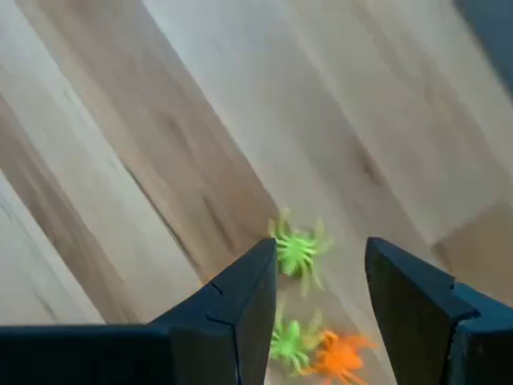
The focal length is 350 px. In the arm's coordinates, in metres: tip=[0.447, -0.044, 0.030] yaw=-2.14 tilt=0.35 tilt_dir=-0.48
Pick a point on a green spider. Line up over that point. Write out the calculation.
Green spider: pixel (297, 252)
Going straight down, the gripper lands at: (320, 235)
Gap right in the image ~ -0.010 m
Gap up in the image ~ -0.007 m
Image right, in the arm's axes = (cos(yaw), sin(yaw)) = (cos(-2.14), sin(-2.14)) = (-0.539, -0.842)
Image up, in the arm's axes = (-sin(yaw), cos(yaw)) = (0.842, -0.539)
Move = gap right * image right + gap up * image up = -0.010 * (-0.539, -0.842) + (-0.007) * (0.842, -0.539) = (-0.001, 0.012) m
New position = tip + move = (0.447, -0.044) + (-0.001, 0.012) = (0.446, -0.032) m
Distance to move = sqrt((-0.001)**2 + 0.012**2) = 0.012 m
Lined up before the move (within 0.02 m)? 0.012 < 0.02, so yes
